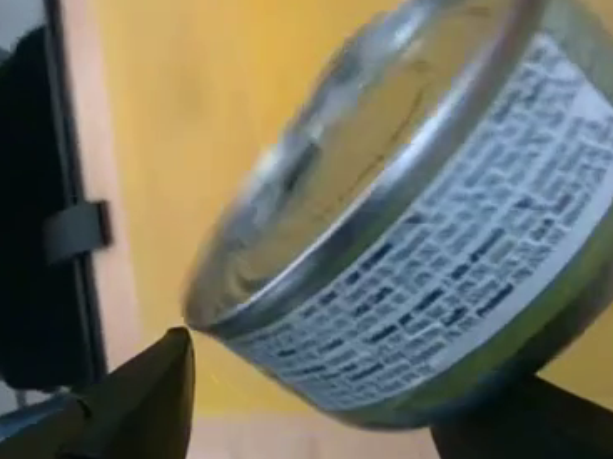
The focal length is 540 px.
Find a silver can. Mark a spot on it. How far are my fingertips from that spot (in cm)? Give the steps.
Where the fingertips would meet: at (304, 349), depth ≈ 10.9 cm
Silver can: at (435, 191), depth ≈ 5.8 cm
Ahead = object depth - fingertip depth = 5.8 - 10.9 = -5.1 cm
Right of the fingertips ≈ 0.9 cm
Down from the fingertips ≈ -2.6 cm
Total distance = √(ahead² + right² + down²) = √((-5.1)² + 0.9² + (-2.6)²) = 5.8 cm
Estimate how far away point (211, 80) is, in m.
0.231
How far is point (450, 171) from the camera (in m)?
0.058
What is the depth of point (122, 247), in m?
0.276
